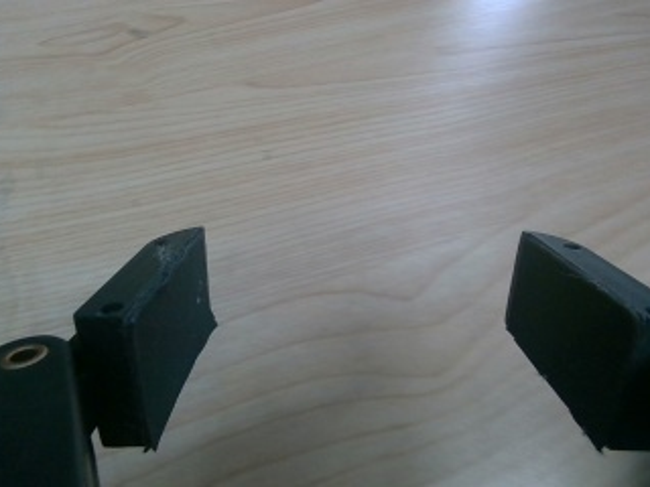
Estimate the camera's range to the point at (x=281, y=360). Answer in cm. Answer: It's about 13.0 centimetres away.
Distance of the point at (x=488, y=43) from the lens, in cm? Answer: I'd estimate 21.5 centimetres.
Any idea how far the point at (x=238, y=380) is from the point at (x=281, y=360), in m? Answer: I'd say 0.013 metres.
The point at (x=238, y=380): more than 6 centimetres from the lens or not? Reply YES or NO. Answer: YES
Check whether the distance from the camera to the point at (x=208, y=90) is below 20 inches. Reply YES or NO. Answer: YES
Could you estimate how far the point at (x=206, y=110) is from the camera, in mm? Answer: Looks like 176 millimetres.
